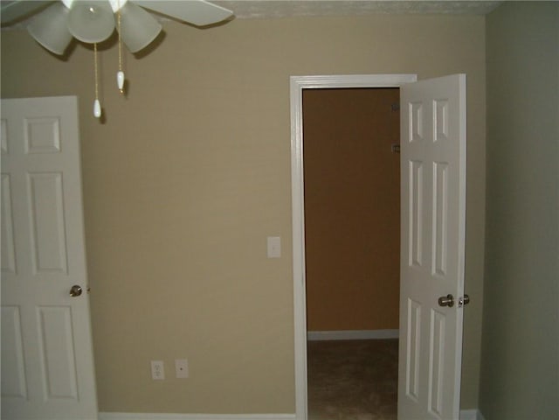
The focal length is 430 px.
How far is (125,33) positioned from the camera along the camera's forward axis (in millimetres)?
1689

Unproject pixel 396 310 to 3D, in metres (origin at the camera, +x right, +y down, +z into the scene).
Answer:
(1.08, 0.92, 3.95)

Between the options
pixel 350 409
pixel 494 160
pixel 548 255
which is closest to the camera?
pixel 548 255

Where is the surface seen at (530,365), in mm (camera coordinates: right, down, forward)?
(1212, 748, 2070)

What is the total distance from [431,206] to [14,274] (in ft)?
8.11

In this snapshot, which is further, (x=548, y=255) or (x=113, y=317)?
(x=113, y=317)

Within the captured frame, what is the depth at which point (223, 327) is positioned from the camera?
2.69 m

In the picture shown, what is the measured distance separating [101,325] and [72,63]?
5.31 feet

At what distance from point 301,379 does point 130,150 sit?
177cm

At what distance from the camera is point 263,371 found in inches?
107

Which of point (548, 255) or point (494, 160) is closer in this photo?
point (548, 255)

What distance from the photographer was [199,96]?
256 cm

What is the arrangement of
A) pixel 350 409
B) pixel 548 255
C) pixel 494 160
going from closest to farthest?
pixel 548 255 < pixel 494 160 < pixel 350 409

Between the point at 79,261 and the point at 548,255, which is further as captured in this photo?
the point at 79,261

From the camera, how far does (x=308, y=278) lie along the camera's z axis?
3.95 meters

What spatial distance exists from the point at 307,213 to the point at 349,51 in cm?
166

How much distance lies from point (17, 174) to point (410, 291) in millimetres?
2417

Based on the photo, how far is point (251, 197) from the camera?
8.56 ft

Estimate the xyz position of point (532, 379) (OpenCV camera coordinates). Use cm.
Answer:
(121, 81, 205)

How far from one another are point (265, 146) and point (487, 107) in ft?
4.32

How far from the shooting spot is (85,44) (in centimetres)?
255

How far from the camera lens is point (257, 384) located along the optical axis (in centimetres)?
271

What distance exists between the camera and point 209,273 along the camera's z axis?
2662 millimetres
